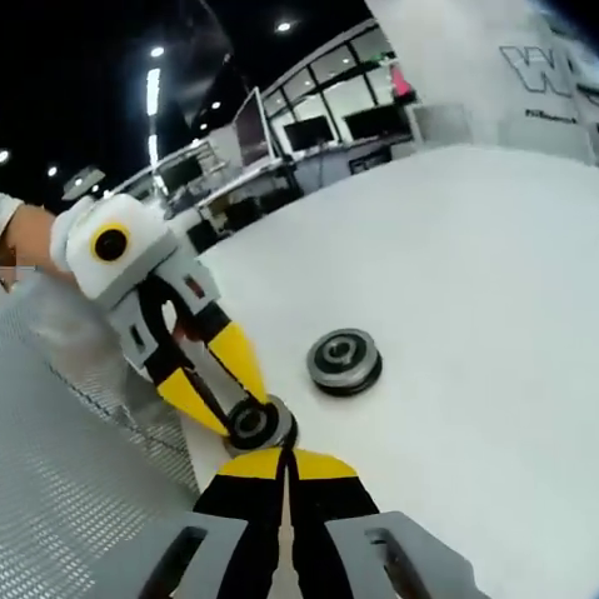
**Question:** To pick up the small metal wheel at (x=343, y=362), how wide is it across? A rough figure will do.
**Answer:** 4 cm

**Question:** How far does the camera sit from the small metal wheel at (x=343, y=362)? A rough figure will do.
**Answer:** 14 cm

